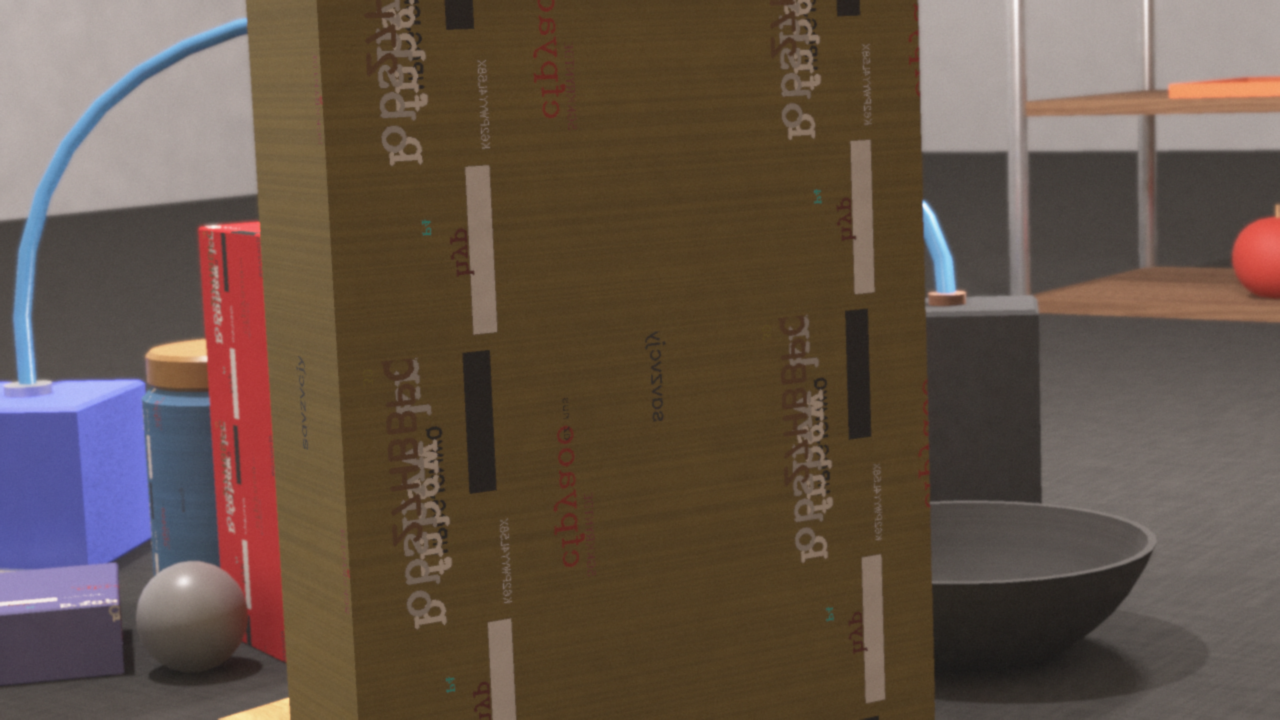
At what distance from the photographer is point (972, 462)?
1.011m

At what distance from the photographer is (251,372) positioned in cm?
90.0

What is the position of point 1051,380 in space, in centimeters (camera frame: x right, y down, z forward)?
(27.7, 1.4, 155.2)

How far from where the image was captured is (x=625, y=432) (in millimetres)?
647

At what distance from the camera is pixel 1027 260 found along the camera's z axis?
75.73 inches

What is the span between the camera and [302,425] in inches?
24.76

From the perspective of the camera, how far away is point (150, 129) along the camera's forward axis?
388.9 cm

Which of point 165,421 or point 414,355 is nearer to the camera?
point 414,355

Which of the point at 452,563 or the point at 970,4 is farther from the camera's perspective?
the point at 970,4

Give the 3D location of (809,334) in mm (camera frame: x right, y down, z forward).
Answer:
(50, -7, 674)

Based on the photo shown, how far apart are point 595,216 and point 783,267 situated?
0.064 m

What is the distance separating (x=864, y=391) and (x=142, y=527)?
1.810 ft

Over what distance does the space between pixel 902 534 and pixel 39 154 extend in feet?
10.510

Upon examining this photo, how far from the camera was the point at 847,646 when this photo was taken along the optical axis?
0.692 meters

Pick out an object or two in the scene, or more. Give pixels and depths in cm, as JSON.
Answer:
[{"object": "ball", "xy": [192, 616], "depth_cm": 87.5}]

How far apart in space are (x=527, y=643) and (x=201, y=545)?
0.354 metres

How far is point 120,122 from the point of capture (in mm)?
3835

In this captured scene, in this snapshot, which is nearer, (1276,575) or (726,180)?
(726,180)
